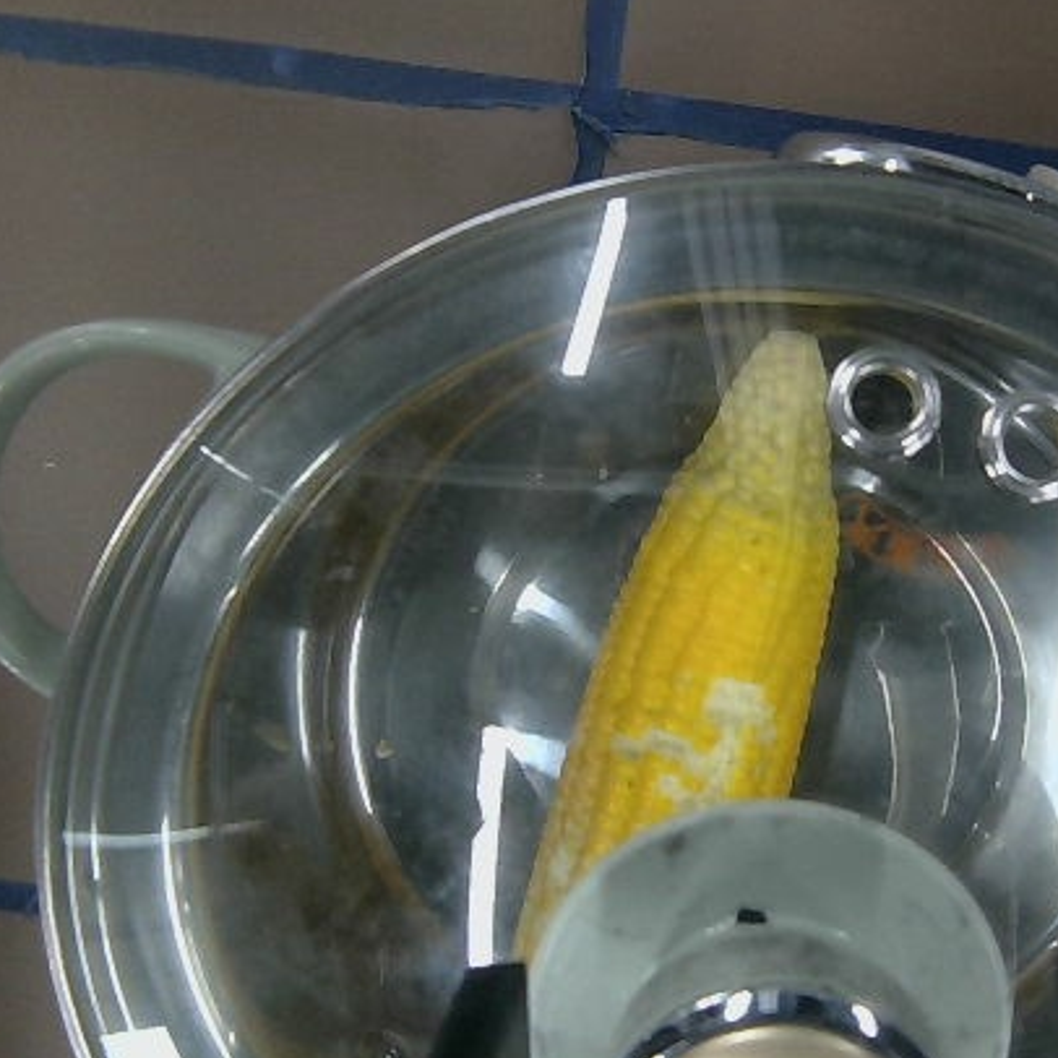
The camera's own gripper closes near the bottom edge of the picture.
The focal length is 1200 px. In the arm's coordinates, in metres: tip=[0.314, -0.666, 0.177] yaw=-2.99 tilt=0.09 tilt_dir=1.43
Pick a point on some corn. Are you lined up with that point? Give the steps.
Corn: at (702, 684)
Spot straight below the gripper: (790, 1018)
Offset right in the picture ≈ -0.013 m
Offset up in the picture ≈ 0.021 m
Picture right, in the arm's axes = (cos(yaw), sin(yaw)) = (cos(-2.99), sin(-2.99)) = (-0.989, -0.151)
Picture up, in the arm's axes = (-sin(yaw), cos(yaw)) = (0.151, -0.989)
Move = offset right × picture right + offset up × picture up = -0.013 × (-0.989, -0.151) + 0.021 × (0.151, -0.989) = (0.016, -0.019) m
Goal = tip + move = (0.314, -0.666) + (0.016, -0.019) = (0.330, -0.685) m
Length of the move = √(0.016² + (-0.019)²) = 0.025 m
Lined up (within 0.02 m)? 0.025 ≥ 0.02, so no
